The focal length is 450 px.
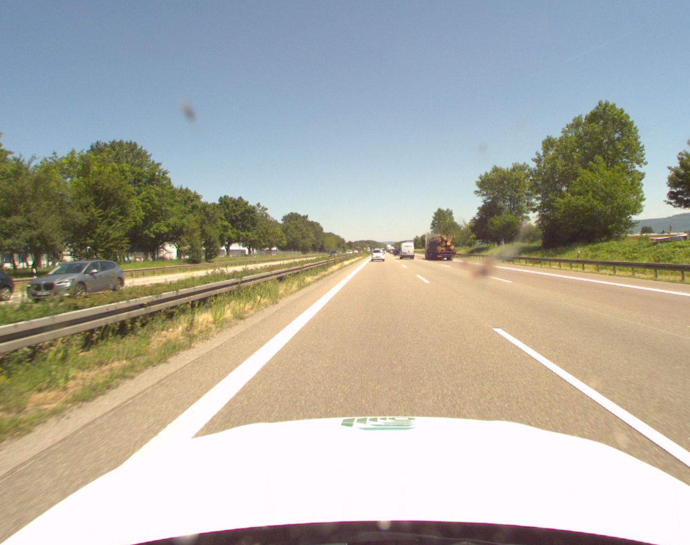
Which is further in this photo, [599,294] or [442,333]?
[599,294]

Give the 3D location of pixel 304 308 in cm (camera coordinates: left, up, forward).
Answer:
(103, -92, 1202)

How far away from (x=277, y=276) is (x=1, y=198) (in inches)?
1456

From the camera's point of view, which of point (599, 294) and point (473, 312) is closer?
point (473, 312)

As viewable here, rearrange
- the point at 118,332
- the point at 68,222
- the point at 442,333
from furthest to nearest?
the point at 68,222 → the point at 442,333 → the point at 118,332

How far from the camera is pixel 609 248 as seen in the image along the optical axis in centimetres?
3357

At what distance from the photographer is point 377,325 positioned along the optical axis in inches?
364

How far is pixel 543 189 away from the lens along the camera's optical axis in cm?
5418

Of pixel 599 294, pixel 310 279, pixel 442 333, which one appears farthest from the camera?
pixel 310 279

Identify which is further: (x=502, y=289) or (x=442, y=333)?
(x=502, y=289)

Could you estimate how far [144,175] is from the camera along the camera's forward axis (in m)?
70.2

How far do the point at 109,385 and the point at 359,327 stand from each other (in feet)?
15.1

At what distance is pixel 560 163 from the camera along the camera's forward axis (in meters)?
47.4

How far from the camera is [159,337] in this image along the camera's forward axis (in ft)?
26.4

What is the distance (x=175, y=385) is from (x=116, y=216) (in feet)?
149

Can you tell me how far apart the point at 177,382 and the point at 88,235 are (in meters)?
43.4

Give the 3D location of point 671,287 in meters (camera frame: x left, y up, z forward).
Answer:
(-12.30, -0.55, 16.41)

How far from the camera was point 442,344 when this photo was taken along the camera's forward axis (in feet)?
23.6

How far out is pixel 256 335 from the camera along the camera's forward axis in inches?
332

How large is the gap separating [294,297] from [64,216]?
107ft

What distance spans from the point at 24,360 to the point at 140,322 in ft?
7.30

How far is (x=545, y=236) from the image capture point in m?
49.0

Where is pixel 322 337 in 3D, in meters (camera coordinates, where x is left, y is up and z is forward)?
(0.37, -1.11, 8.04)
